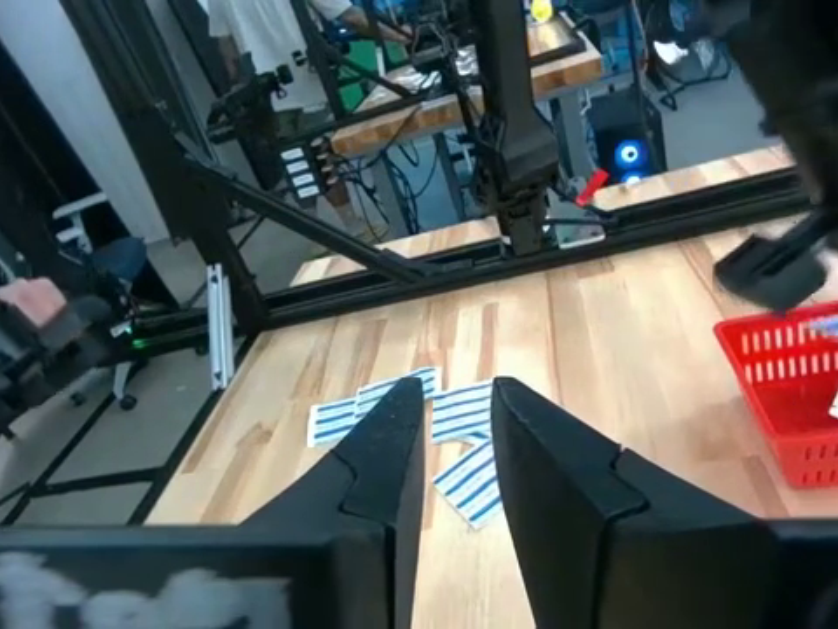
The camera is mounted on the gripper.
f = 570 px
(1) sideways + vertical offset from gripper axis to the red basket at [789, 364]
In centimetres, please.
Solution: It's 25.1 cm right and 11.8 cm down.
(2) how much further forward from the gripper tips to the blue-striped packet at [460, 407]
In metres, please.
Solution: 0.341 m more.
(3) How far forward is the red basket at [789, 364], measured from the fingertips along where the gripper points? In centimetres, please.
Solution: Still 26.0 cm.
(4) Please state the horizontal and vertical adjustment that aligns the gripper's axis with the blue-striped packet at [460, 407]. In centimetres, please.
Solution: You'd move 2.9 cm right and 19.9 cm down.
